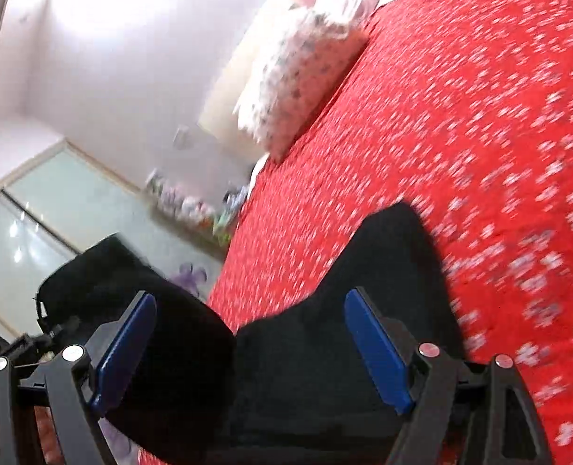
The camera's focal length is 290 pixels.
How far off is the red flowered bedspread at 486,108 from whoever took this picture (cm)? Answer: About 23 cm.
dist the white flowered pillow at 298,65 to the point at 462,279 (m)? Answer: About 1.07 m, straight-line.
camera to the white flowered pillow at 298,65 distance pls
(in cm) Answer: Its depth is about 99 cm.
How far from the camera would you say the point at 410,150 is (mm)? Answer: About 337 mm.
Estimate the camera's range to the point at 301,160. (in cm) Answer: Maybe 96 cm.
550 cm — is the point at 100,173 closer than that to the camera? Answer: Yes
